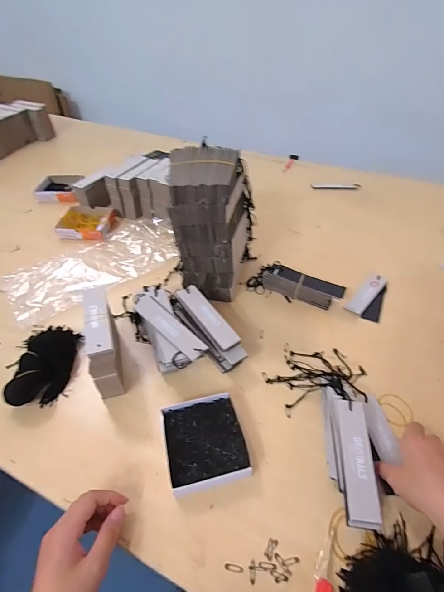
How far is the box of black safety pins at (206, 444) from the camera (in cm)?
43.1
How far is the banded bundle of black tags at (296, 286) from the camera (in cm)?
62.9
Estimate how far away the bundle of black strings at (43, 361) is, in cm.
51.7
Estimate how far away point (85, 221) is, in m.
0.790
